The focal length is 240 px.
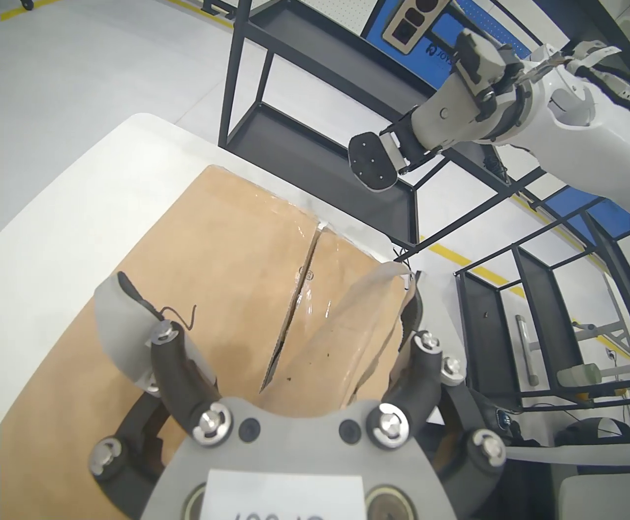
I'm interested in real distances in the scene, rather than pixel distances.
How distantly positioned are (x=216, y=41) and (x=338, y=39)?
183.4 cm

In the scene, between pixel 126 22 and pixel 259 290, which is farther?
pixel 126 22

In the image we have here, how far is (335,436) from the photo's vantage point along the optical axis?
0.056 m

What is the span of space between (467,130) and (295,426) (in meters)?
0.254

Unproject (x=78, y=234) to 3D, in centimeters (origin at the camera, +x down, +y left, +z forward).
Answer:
(-3.9, 28.6, 28.8)

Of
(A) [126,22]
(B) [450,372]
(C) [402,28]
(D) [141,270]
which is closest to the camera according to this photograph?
(B) [450,372]

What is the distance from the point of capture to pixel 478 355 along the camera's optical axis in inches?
50.50

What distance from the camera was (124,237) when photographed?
0.311 metres

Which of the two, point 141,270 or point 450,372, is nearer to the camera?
point 450,372

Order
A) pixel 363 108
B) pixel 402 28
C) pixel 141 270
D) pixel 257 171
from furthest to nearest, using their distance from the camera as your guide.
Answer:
pixel 363 108
pixel 257 171
pixel 402 28
pixel 141 270

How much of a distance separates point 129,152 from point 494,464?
520mm

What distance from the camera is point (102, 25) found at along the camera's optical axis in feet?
4.652

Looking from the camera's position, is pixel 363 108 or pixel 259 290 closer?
pixel 259 290

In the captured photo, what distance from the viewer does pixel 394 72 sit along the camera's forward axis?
71.4cm

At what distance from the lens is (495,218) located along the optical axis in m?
2.284

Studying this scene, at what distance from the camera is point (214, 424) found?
0.183 feet

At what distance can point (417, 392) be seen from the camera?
6.7 cm

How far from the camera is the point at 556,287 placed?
1.250 m

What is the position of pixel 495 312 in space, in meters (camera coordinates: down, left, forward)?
(0.320, -1.301, 1.515)

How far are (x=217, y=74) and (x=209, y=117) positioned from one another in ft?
1.743

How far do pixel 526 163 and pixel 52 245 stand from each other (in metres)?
3.779

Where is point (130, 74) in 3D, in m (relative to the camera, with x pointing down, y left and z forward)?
(-1.134, 1.018, 1.304)

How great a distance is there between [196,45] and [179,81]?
1.870ft
